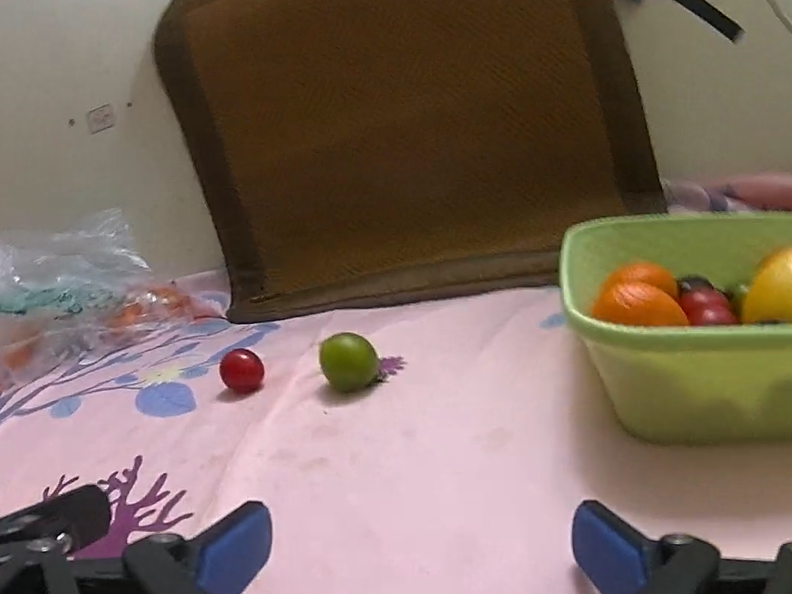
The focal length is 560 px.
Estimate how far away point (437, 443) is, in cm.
22.9
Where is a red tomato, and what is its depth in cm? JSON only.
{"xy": [243, 372], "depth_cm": 30.2}
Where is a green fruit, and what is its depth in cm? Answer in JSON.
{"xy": [347, 354], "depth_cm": 27.7}
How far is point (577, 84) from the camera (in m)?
0.39
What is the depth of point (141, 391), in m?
0.34
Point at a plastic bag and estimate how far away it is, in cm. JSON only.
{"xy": [35, 301], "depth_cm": 41.8}
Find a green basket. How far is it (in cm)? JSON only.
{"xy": [708, 385], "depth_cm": 16.8}
